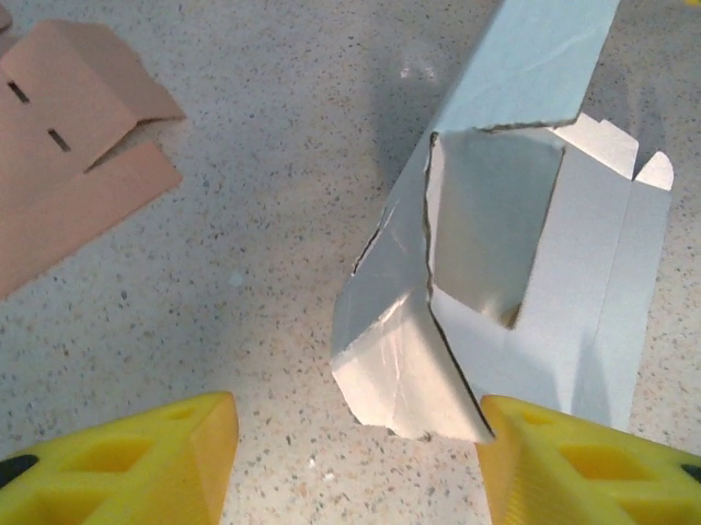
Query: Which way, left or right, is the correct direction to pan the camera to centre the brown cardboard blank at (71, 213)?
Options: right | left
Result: left
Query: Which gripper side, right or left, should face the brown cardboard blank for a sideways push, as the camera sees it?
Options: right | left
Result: left
